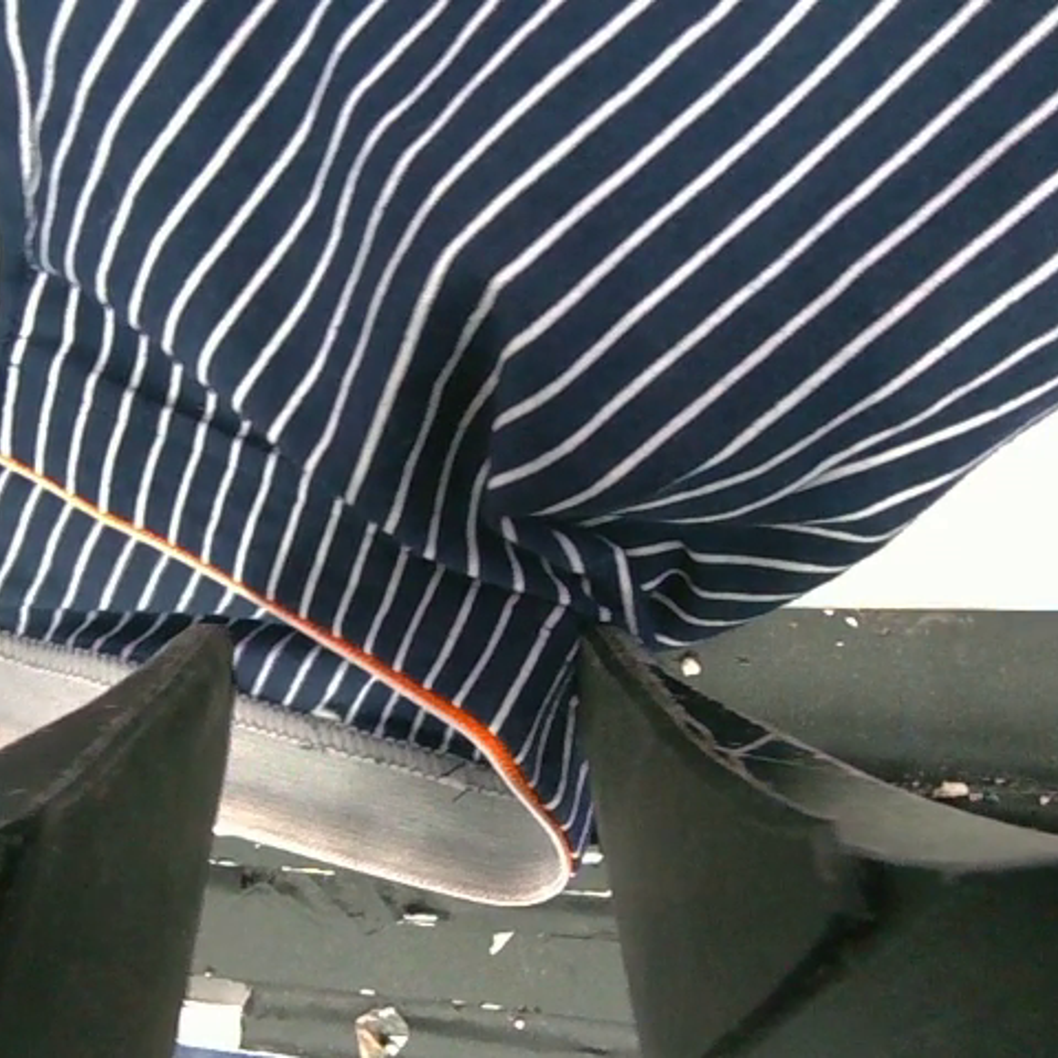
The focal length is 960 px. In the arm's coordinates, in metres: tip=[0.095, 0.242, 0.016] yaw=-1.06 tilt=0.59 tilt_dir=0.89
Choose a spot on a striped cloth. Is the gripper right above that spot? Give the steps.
Striped cloth: pixel (411, 336)
Going straight down, the gripper lands at: (406, 627)
Gap right in the image ~ 0.004 m
Gap up in the image ~ 0.048 m
Image right, in the arm's axes = (cos(yaw), sin(yaw)) = (cos(-1.06), sin(-1.06)) = (0.489, -0.872)
Image up, in the arm's axes = (-sin(yaw), cos(yaw)) = (0.872, 0.489)
Move = gap right * image right + gap up * image up = 0.004 * (0.489, -0.872) + 0.048 * (0.872, 0.489) = (0.044, 0.020) m
New position = tip + move = (0.095, 0.242) + (0.044, 0.020) = (0.139, 0.262) m
Length of the move = sqrt(0.044**2 + 0.020**2) = 0.048 m
Lined up (within 0.02 m)? 0.048 >= 0.02, so no
